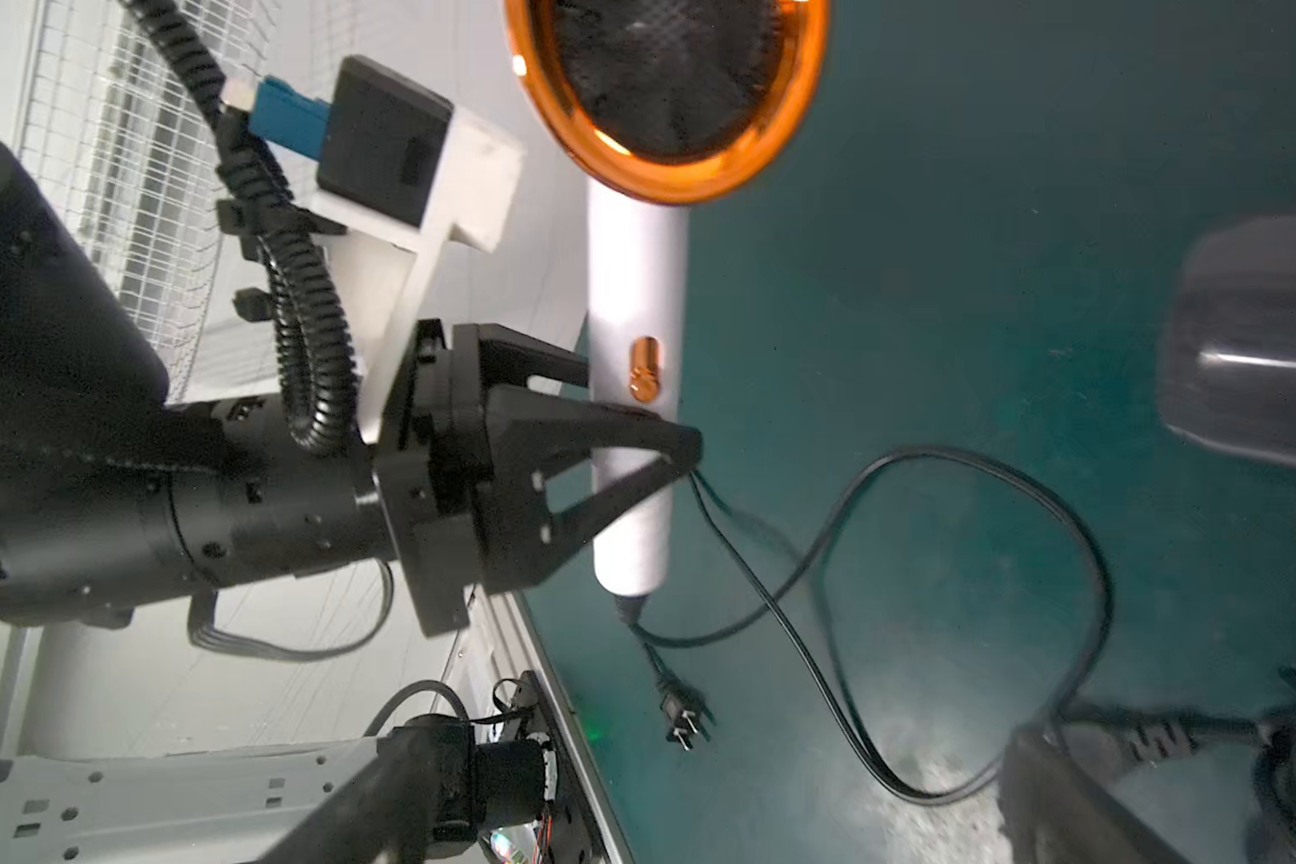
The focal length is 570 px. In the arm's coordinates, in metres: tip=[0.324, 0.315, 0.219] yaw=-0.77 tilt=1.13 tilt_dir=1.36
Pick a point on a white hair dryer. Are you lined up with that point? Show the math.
White hair dryer: at (638, 295)
Going straight down, the gripper lands at: (1107, 739)
Offset right in the image ≈ -0.057 m
Offset up in the image ≈ 0.129 m
Image right, in the arm's axes = (cos(yaw), sin(yaw)) = (cos(-0.77), sin(-0.77)) = (0.718, -0.696)
Image up, in the arm's axes = (-sin(yaw), cos(yaw)) = (0.696, 0.718)
Move = offset right · image right + offset up · image up = -0.057 · (0.718, -0.696) + 0.129 · (0.696, 0.718) = (0.049, 0.132) m
New position = tip + move = (0.324, 0.315) + (0.049, 0.132) = (0.373, 0.447) m
Distance to move = √(0.049² + 0.132²) = 0.141 m
Lined up (within 0.02 m)? 0.141 ≥ 0.02, so no
